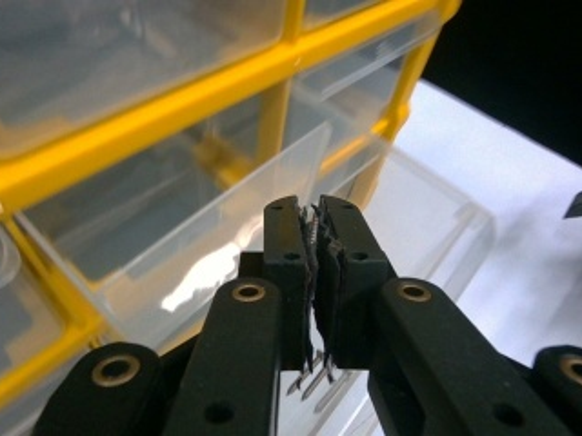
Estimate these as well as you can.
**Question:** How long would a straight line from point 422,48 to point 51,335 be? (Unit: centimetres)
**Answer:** 25.9

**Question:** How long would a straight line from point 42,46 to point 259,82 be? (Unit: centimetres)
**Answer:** 7.9

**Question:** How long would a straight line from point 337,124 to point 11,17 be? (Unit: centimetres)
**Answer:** 11.7

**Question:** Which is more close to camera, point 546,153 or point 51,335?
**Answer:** point 51,335

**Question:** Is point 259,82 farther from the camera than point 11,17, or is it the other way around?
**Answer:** point 259,82

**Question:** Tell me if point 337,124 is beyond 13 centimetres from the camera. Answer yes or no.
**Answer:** yes

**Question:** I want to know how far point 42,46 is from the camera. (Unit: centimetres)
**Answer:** 9.5

